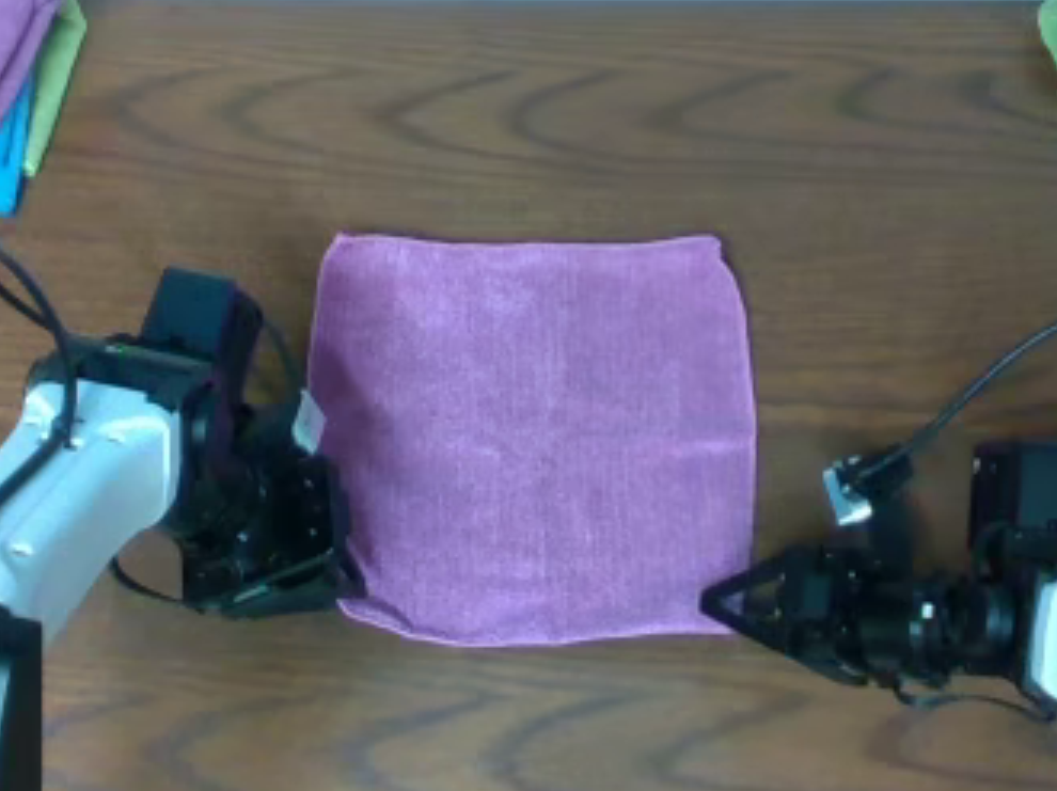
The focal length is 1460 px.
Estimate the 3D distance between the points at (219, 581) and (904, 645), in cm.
38.0
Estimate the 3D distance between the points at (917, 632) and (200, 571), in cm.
39.7
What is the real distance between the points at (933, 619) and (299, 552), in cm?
34.6
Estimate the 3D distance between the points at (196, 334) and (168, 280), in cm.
3.4
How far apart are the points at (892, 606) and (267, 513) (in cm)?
34.7
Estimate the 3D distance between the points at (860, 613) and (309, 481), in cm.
31.6
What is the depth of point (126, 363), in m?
0.652
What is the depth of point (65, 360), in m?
0.645
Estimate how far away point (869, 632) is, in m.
0.817
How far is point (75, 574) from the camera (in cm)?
56.1
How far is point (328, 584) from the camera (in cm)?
80.5
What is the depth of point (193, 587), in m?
0.815
